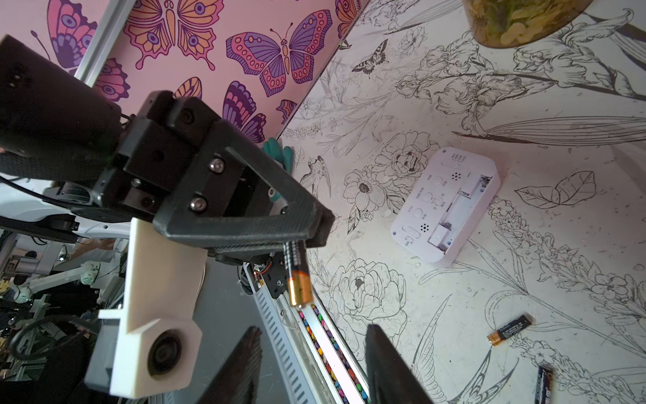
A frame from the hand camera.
> distance from camera to the spot at (441, 252), in metres? Use a full sentence.
The distance from the camera to the spot at (441, 252) is 0.293 m.
> distance from camera to the spot at (509, 185), in metres? Use a full sentence.
The distance from the camera to the spot at (509, 185) is 0.315 m.
> distance from camera to the spot at (521, 81), in metres? Use a full sentence.
The distance from the camera to the spot at (521, 81) is 0.344 m.
> distance from camera to the spot at (310, 218), in metres? Use a full sentence.
The distance from the camera to the spot at (310, 218) is 0.108 m.
> distance from camera to the spot at (476, 57), in metres? Use a full sentence.
The distance from the camera to the spot at (476, 57) is 0.393 m.
> distance from camera to the spot at (472, 268), in metres? Use a full sentence.
The distance from the camera to the spot at (472, 268) is 0.310 m.
